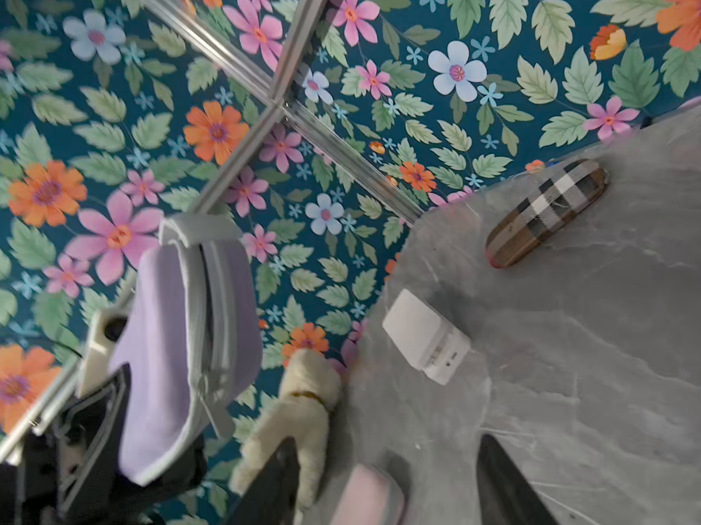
<question>is there a white box here
Yes or no?</question>
<answer>yes</answer>
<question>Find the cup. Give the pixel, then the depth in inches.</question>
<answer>I can't see the cup here.</answer>
